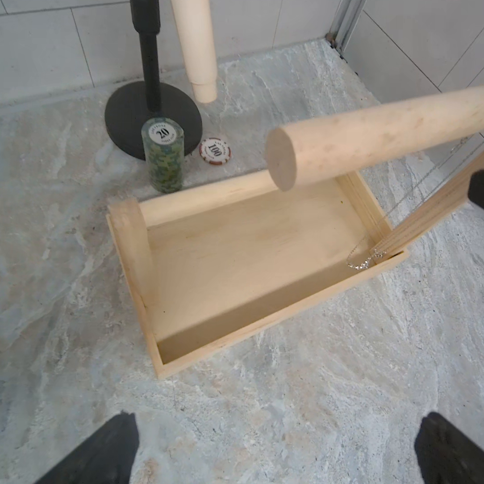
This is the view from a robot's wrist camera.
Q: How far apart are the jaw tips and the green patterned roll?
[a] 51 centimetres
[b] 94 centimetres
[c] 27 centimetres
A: [c] 27 centimetres
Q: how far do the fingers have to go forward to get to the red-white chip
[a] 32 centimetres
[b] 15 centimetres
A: [a] 32 centimetres
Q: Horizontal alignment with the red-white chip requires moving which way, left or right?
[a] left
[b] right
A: [a] left
